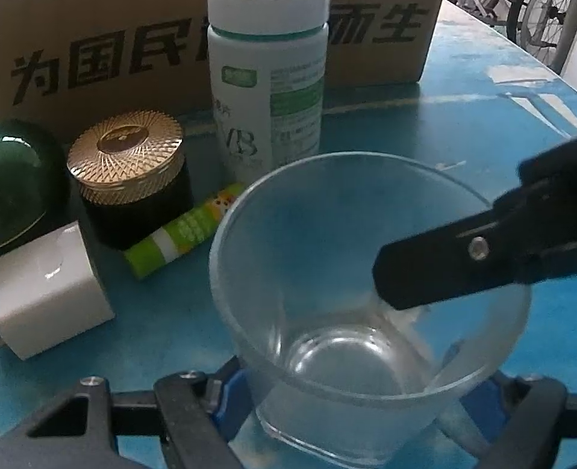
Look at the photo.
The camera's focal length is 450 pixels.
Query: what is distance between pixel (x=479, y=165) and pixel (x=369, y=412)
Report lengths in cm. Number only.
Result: 21.6
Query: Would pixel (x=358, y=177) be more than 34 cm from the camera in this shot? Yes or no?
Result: No
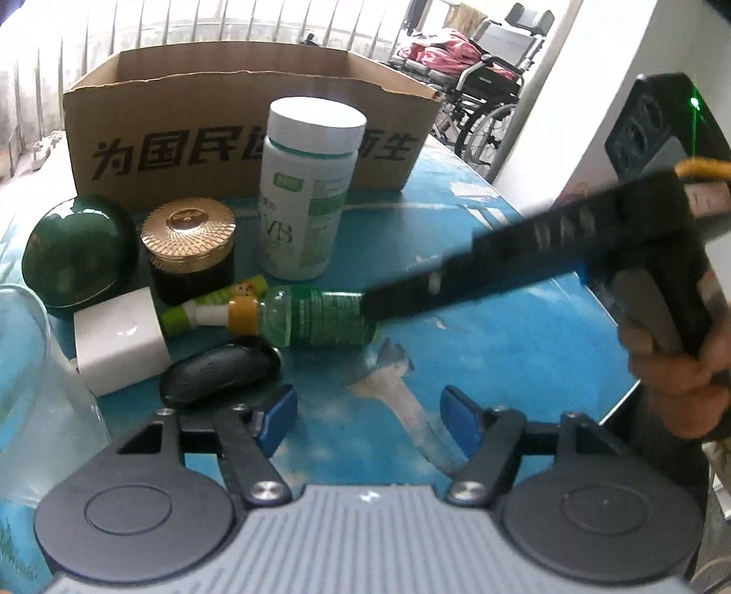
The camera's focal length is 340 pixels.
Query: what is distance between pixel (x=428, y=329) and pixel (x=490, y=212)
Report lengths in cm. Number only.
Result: 24.5
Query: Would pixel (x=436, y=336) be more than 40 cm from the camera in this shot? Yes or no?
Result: No
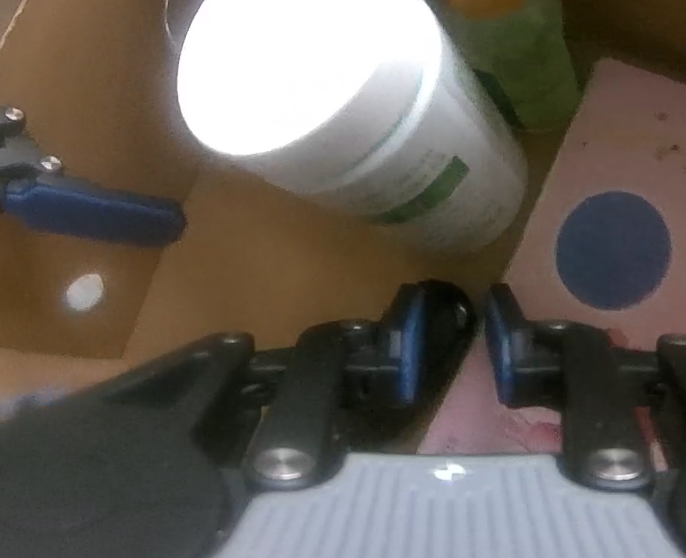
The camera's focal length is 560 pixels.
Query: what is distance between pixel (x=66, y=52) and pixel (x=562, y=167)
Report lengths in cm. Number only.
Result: 18.0
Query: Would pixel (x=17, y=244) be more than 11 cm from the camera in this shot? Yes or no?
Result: Yes
